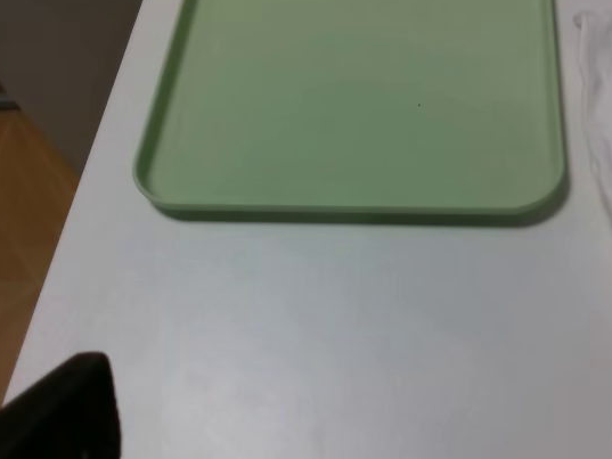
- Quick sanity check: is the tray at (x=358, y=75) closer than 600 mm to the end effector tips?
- Yes
